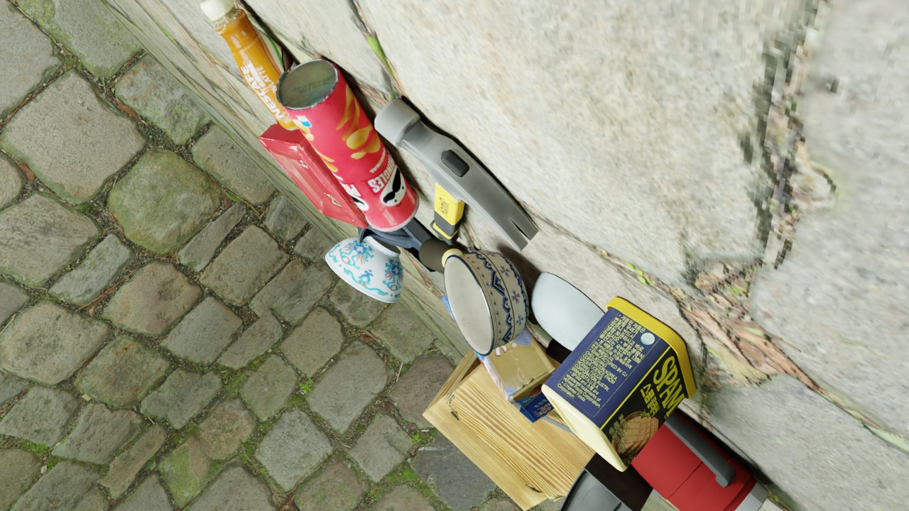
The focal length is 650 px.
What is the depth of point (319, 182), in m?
0.821
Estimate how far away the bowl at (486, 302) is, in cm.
71.5
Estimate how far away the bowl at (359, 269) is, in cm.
111.1
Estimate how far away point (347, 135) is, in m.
0.691
